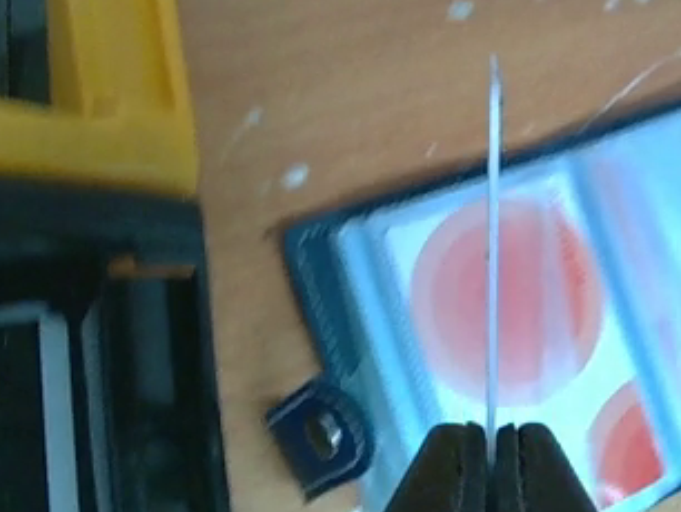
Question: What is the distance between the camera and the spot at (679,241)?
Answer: 23.6 cm

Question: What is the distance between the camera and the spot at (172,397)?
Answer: 17.6 cm

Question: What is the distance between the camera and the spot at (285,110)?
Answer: 22.6 cm

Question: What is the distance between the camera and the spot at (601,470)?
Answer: 22.3 cm

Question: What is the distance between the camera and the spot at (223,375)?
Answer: 21.6 cm

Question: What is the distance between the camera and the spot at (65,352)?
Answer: 19.9 cm

